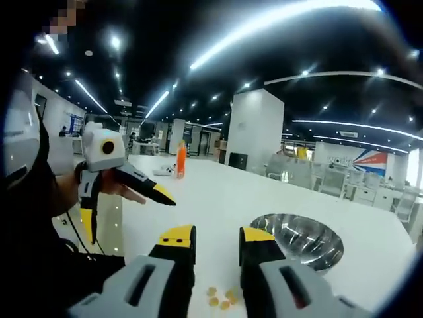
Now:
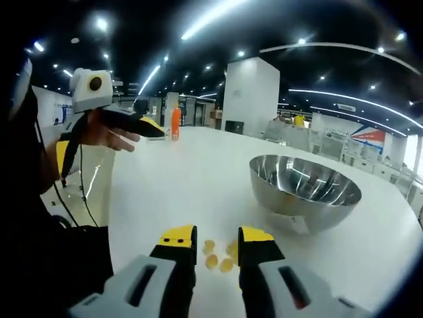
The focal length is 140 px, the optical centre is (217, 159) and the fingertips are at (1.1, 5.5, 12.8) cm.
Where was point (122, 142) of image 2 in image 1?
[134, 195]
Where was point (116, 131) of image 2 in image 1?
[129, 187]
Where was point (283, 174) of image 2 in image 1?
[278, 233]
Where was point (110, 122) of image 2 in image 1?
[123, 182]
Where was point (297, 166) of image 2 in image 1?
[291, 225]
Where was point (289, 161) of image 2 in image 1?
[284, 221]
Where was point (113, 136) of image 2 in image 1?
[126, 190]
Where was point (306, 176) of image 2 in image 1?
[298, 234]
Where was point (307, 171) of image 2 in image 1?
[299, 230]
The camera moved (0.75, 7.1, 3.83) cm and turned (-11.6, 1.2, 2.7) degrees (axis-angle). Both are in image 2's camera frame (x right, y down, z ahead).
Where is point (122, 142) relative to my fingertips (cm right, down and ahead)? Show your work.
In image 1: (134, 195)
Lens distortion: too large to triangulate
Depth by eye ~ 24.2 cm
Right of the camera ~ -19.9 cm
Down from the camera ~ -3.6 cm
From the fingertips = (right, down, depth) - fingertips = (-19.9, -3.6, 24.2) - (1.1, 5.5, 12.8) = (-21.0, -9.1, 11.4) cm
Is that point where the fingertips would close? no
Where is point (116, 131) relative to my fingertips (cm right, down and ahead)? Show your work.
In image 1: (129, 187)
Lens distortion: too large to triangulate
Depth by eye ~ 20.9 cm
Right of the camera ~ -19.1 cm
Down from the camera ~ -5.4 cm
From the fingertips = (right, down, depth) - fingertips = (-19.1, -5.4, 20.9) - (1.1, 5.5, 12.8) = (-20.2, -10.9, 8.1) cm
Is that point where the fingertips would close? no
